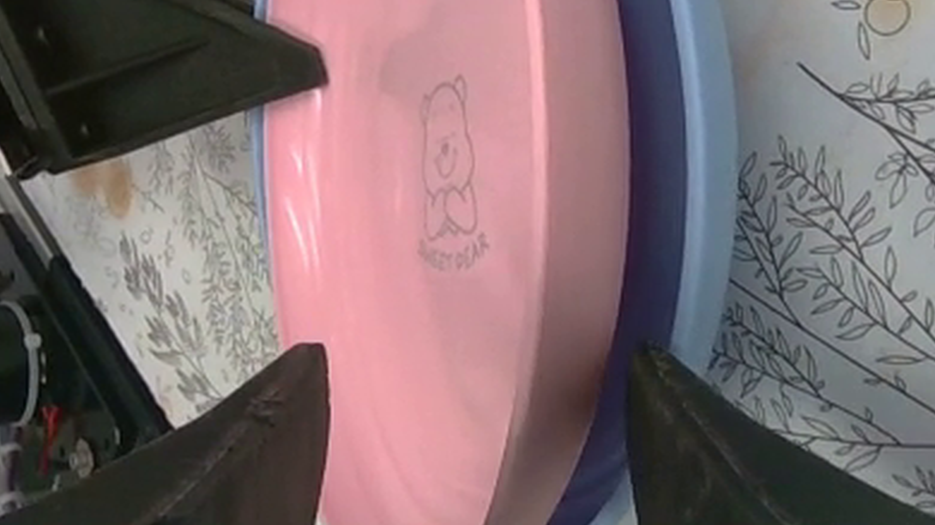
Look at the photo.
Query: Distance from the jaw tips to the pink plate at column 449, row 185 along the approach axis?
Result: 8.2 cm
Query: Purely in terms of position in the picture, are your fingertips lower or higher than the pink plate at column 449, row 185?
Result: lower
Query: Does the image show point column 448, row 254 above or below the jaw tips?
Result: above
